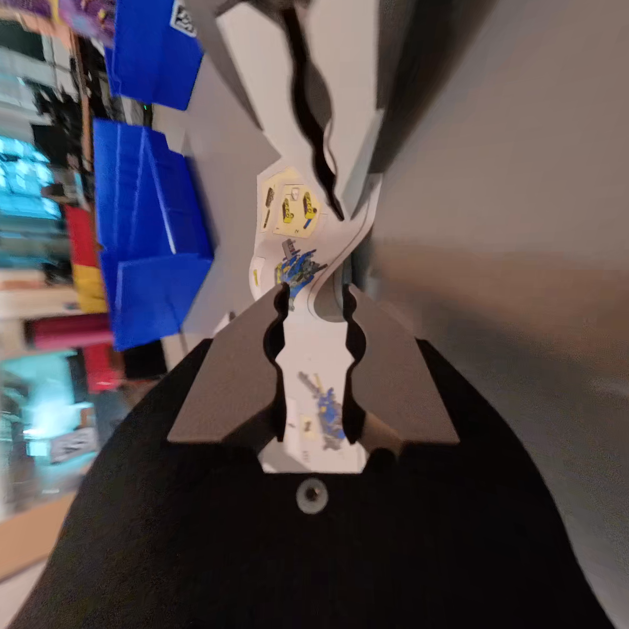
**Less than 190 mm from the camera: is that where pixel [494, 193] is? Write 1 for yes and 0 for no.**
1

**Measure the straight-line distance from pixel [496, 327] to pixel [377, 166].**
about 108 mm

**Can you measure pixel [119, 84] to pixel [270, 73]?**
about 440 mm

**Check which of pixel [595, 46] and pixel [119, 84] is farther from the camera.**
pixel [119, 84]

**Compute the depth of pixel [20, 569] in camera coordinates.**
about 318 mm

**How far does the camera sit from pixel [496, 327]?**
about 116 mm

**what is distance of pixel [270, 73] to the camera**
about 112 mm

